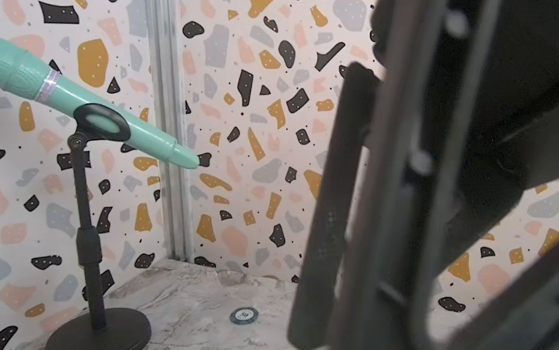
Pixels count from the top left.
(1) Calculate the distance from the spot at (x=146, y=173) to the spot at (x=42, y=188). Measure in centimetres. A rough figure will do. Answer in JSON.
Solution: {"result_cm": 19}
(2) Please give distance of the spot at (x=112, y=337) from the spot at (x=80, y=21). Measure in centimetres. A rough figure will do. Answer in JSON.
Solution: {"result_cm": 41}
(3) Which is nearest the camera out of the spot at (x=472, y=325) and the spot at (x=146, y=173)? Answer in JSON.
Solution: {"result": "spot at (x=472, y=325)"}
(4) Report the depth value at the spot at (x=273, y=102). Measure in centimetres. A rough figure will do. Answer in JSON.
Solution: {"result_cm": 75}
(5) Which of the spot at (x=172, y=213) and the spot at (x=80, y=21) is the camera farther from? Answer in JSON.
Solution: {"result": "spot at (x=172, y=213)"}
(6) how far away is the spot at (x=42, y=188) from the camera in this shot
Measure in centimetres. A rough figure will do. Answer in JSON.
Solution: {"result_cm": 63}
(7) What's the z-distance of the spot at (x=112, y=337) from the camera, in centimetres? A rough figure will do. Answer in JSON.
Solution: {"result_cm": 58}
